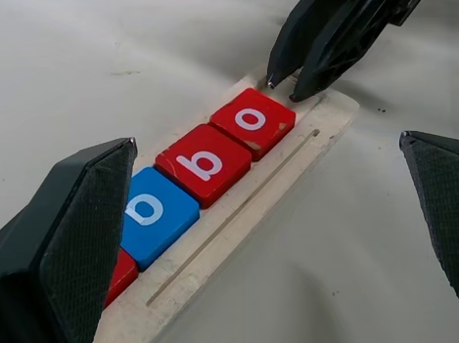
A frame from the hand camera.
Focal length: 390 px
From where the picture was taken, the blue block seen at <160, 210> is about 14.1 cm away.
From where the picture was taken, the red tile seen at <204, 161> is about 15.8 cm away.
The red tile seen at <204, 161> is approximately 3.1 cm in width.
